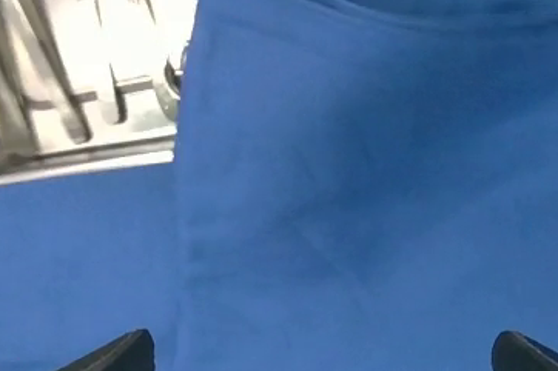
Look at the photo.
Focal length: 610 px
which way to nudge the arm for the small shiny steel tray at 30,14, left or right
left
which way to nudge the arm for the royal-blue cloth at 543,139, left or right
right
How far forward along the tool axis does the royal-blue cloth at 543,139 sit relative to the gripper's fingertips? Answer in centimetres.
~13.0 centimetres
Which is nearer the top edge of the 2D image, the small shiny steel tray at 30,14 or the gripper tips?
the small shiny steel tray at 30,14
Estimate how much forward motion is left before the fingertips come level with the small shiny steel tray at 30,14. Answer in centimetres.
~22.3 centimetres
